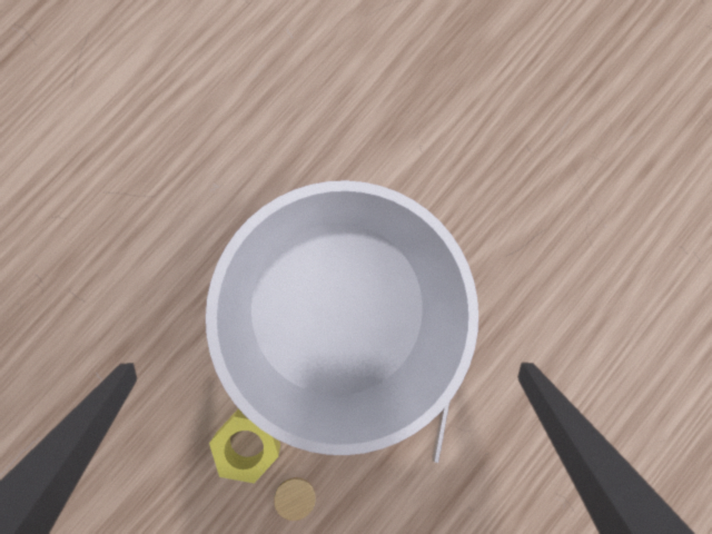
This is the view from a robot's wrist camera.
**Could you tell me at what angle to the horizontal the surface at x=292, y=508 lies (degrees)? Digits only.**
0

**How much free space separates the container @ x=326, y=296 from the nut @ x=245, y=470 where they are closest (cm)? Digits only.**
1

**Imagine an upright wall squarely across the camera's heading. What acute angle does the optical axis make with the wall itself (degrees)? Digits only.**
6

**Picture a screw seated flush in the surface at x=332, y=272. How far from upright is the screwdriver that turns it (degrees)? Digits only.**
0

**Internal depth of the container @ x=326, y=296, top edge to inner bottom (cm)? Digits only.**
4

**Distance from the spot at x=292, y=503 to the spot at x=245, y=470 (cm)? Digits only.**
3

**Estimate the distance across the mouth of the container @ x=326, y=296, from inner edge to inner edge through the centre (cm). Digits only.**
9

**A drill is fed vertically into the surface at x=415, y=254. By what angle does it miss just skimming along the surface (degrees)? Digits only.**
11

